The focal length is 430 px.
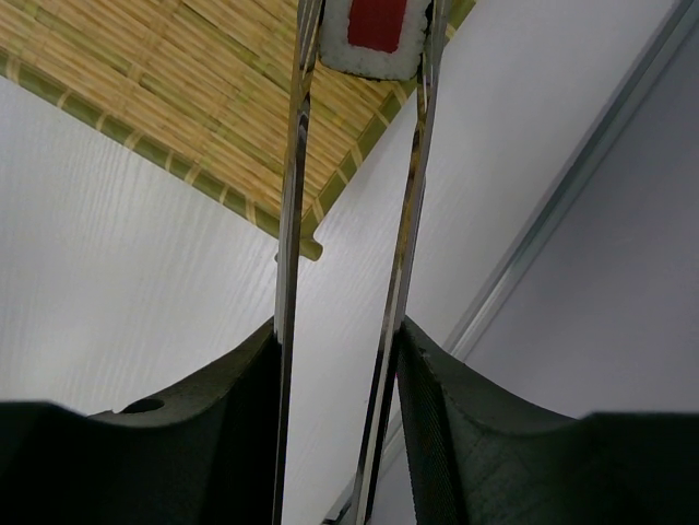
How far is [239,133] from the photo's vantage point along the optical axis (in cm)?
19.9

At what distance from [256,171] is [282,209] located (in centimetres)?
2.2

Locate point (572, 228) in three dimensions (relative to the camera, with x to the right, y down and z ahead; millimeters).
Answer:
(133, -23, 254)

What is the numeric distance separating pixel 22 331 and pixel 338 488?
0.242m

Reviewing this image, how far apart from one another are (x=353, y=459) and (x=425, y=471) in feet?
0.790

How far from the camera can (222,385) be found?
88 mm

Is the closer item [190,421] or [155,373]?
[190,421]

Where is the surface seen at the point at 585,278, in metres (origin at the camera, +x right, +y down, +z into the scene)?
(0.134, 0.007, 0.241)

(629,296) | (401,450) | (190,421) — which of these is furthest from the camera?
(401,450)

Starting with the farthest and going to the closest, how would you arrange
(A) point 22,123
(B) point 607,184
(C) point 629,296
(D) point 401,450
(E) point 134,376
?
1. (D) point 401,450
2. (E) point 134,376
3. (B) point 607,184
4. (C) point 629,296
5. (A) point 22,123

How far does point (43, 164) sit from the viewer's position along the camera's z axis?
202 mm

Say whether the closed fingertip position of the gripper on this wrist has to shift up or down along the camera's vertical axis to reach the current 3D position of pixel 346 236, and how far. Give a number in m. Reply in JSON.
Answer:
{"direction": "up", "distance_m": 0.036}

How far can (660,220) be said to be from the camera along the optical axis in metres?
0.211

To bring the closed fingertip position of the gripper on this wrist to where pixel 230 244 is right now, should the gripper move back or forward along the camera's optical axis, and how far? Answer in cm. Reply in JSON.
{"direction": "forward", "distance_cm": 8.2}

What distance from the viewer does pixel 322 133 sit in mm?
203

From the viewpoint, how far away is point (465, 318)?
27.4cm

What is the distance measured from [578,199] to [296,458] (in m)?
0.257

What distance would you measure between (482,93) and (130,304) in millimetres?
219

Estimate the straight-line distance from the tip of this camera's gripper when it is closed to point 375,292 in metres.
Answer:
0.108

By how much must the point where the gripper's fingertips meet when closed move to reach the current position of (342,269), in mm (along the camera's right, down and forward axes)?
(0, -18, 96)

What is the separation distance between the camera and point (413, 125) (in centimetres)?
21.1

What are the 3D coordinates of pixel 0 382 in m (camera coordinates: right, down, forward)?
(-0.209, 0.070, 0.254)

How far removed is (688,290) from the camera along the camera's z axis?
0.190 m

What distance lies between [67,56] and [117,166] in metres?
0.049

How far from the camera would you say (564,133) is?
0.224 metres

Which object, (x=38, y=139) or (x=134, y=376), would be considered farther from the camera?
(x=134, y=376)

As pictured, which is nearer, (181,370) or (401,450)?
(181,370)
